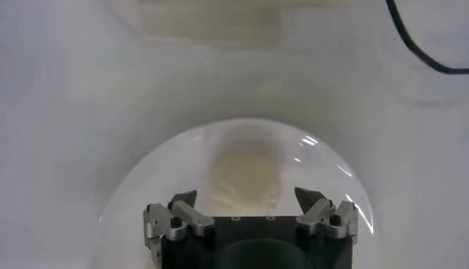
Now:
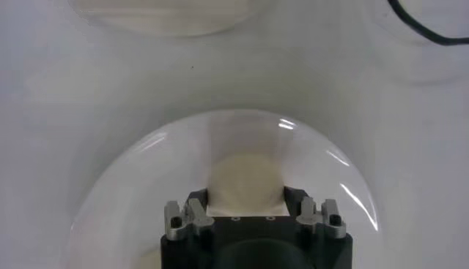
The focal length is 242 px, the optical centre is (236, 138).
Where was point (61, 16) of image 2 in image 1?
[102, 23]
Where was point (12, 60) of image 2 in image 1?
[57, 60]
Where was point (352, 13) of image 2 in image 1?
[364, 36]
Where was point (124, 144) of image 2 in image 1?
[150, 142]
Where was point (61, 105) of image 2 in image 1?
[96, 103]
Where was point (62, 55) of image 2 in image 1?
[100, 59]
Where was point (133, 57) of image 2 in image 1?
[163, 64]
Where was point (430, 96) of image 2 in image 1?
[430, 116]
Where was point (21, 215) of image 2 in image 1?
[54, 200]
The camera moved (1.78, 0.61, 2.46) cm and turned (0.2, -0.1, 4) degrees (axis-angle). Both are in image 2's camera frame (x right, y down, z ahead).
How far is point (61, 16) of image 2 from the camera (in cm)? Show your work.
Same point in image 1: (102, 23)
Lens distortion: small
Without the rotation = (102, 23) rotated by (-0.2, 0.1, -4) degrees = (95, 34)
Shift in x = 95 - 61 = 34 px
Pixels from centre = 95 - 236 = -141 px
Depth = (focal length * move right - pixels from centre * move ahead) / shift = (242 * 1.78 - (-141) * 2.46) / 34 = (430.76 - (-346.86)) / 34 = 777.62 / 34 = 22.9 cm
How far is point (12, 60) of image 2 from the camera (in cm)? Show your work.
Same point in image 1: (57, 60)
Lens distortion: small
Without the rotation = (57, 60) rotated by (-0.2, 0.1, -4) degrees = (53, 74)
Shift in x = 53 - 12 = 41 px
Pixels from centre = 53 - 236 = -183 px
Depth = (focal length * move right - pixels from centre * move ahead) / shift = (242 * 1.78 - (-183) * 2.46) / 41 = (430.76 - (-450.18)) / 41 = 880.94 / 41 = 21.5 cm
